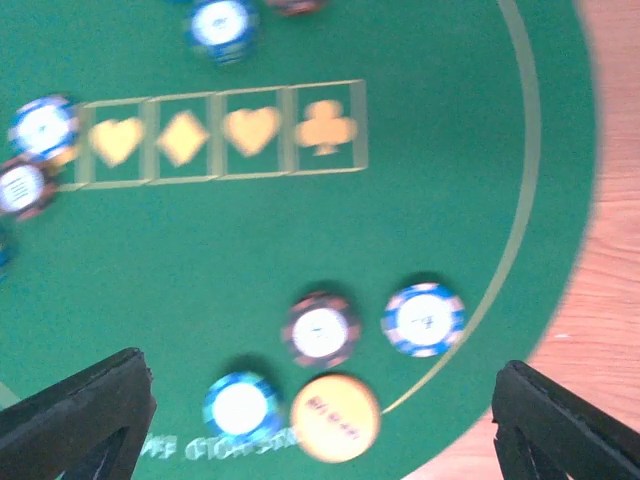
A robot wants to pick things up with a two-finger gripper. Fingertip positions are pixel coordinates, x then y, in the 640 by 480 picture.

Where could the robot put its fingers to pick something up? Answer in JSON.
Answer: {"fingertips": [[277, 299], [371, 355]]}

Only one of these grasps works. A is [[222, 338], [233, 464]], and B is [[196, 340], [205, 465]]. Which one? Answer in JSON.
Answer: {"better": "A", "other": "slips"}

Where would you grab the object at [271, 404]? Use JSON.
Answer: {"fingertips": [[207, 366], [290, 439]]}

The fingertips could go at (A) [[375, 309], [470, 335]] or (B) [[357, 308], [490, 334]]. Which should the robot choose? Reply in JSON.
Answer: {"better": "A", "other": "blocked"}

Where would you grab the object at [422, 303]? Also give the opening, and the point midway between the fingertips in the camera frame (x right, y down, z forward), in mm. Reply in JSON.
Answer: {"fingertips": [[381, 355], [465, 280]], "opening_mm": 64, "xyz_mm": [59, 45, 223]}

